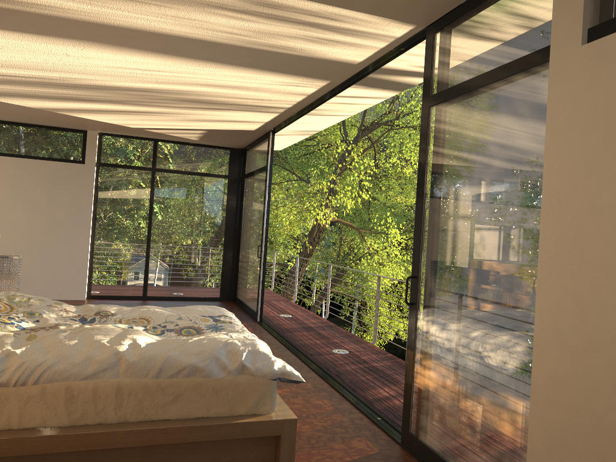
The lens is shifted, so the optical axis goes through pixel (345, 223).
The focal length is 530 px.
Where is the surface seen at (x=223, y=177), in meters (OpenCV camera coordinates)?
(-1.96, -0.73, 8.57)

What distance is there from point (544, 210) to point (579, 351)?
55cm

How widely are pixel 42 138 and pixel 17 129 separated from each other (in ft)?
1.09

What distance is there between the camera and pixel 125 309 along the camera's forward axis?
11.9 ft

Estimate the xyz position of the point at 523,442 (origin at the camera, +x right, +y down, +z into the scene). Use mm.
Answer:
(728, 899, 2179)

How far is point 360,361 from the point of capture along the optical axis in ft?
16.6

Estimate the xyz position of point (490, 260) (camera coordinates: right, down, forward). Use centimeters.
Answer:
(67, 17, 246)

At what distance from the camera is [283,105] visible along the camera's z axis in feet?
17.3

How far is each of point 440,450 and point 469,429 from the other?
310 millimetres

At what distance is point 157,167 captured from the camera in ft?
26.9

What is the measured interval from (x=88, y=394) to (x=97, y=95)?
2.67m

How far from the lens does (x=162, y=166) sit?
823 cm

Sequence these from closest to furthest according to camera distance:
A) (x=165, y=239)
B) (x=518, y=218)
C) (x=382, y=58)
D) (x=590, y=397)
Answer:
(x=590, y=397) → (x=518, y=218) → (x=382, y=58) → (x=165, y=239)

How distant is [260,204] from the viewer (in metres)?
7.22

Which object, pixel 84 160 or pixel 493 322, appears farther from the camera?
pixel 84 160

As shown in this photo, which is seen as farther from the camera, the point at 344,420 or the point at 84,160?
the point at 84,160

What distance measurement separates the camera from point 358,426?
3391 millimetres

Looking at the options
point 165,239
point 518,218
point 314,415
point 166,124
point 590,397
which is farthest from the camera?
point 165,239

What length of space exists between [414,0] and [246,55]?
123 cm

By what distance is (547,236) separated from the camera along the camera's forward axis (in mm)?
2082

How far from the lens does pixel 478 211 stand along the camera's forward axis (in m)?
2.57

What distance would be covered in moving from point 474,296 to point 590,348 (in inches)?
29.4
